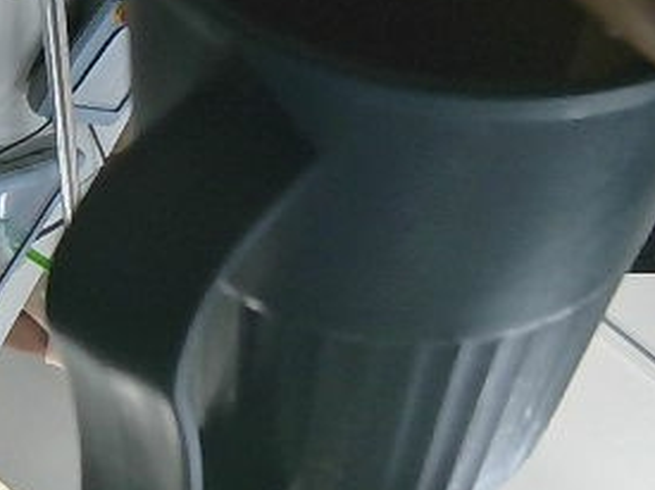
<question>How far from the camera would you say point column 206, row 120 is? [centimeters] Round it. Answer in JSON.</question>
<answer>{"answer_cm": 12}</answer>
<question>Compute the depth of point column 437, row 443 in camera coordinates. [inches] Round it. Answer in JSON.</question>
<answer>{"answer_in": 6}</answer>
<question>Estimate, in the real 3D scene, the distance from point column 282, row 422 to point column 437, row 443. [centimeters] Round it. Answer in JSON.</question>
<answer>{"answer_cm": 2}</answer>
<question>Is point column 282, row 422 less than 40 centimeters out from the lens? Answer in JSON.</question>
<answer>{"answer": true}</answer>
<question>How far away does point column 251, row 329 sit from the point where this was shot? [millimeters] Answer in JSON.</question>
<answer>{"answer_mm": 148}</answer>
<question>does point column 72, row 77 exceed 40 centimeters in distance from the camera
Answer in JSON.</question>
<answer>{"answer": true}</answer>
